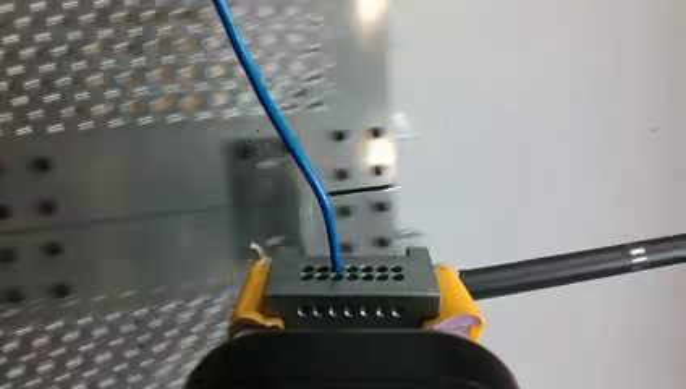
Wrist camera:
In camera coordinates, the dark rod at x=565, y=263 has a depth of 47.8 cm.
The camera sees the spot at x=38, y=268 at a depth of 35.1 cm.
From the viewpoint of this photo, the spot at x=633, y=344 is 50.5 cm away.
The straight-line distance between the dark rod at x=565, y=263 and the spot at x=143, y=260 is 38.4 cm.
